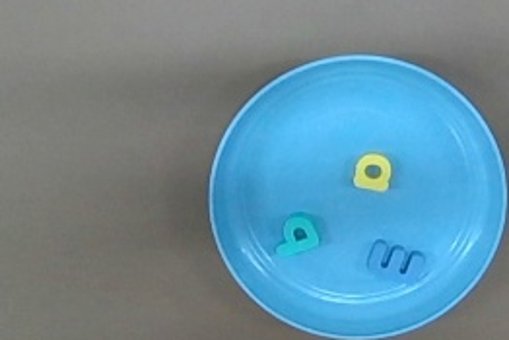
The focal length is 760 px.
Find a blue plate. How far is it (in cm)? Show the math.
Position in the image: (356, 199)
Opposite edges: (210, 198), (506, 198)
Apparent size = 506 - 210 = 296 px
Physical size ≈ 19.6 cm
Depth = focal length × physical size / apparent size = 760 × 19.6 / 296 = 50.3 cm
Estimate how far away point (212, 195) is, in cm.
49.5
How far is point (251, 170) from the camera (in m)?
0.514
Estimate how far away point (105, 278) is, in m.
0.534
